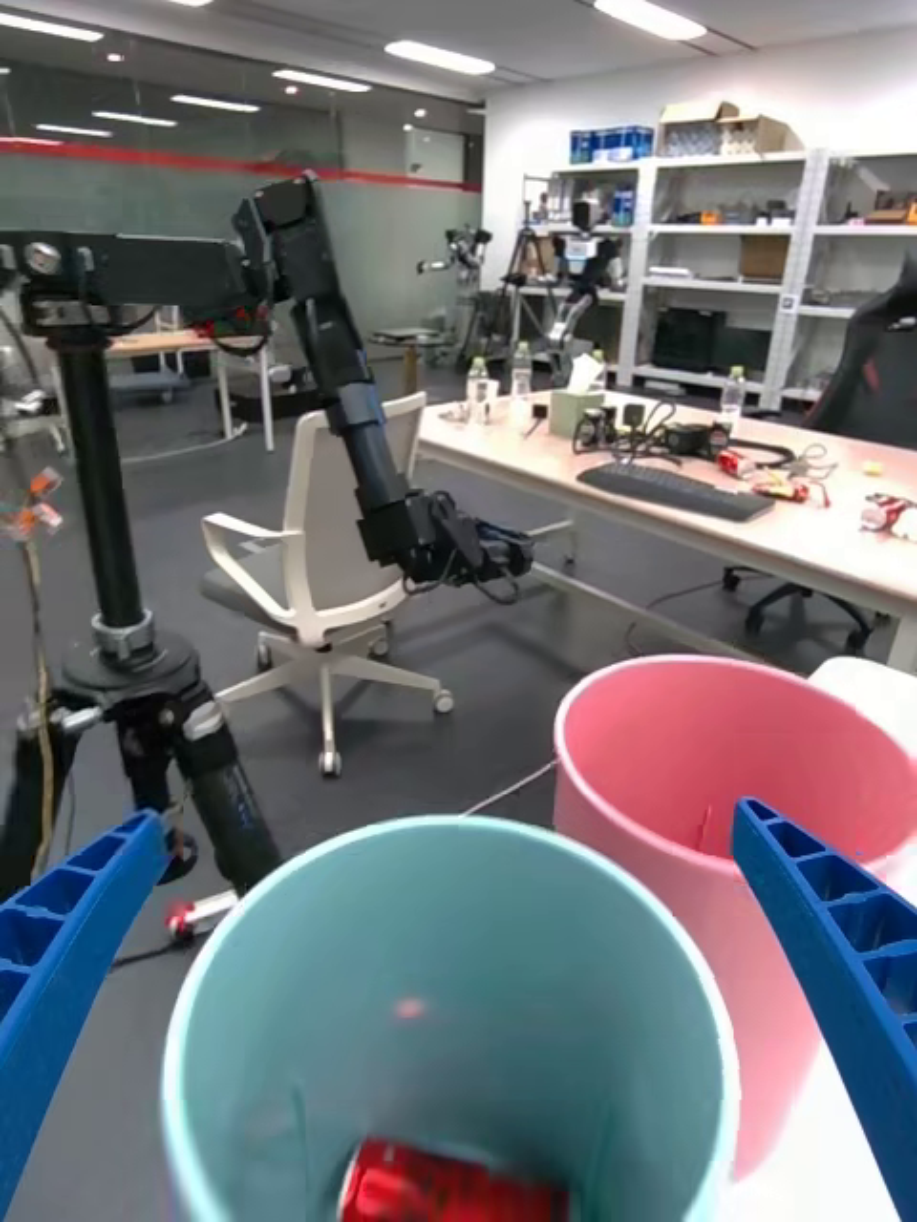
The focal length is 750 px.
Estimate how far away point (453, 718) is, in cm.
221.9
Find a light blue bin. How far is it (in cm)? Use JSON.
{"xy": [501, 995], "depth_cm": 30.8}
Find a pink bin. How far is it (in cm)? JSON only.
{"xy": [658, 770], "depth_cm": 43.5}
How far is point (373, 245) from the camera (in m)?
7.08
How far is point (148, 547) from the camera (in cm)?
340.2
